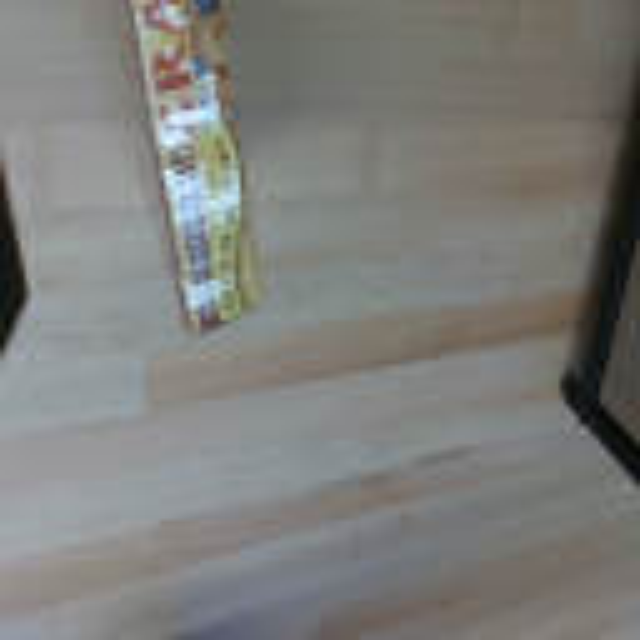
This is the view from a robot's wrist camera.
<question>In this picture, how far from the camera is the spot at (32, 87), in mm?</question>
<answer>roughly 341 millimetres</answer>
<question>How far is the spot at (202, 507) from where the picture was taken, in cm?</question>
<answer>roughly 47.4 centimetres</answer>
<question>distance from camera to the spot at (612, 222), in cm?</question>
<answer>roughly 54.2 centimetres</answer>
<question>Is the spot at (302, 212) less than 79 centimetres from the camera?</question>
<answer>yes</answer>
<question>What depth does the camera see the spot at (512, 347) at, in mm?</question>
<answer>roughly 546 millimetres</answer>
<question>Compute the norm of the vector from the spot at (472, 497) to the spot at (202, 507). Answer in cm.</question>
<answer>roughly 26.2 centimetres</answer>
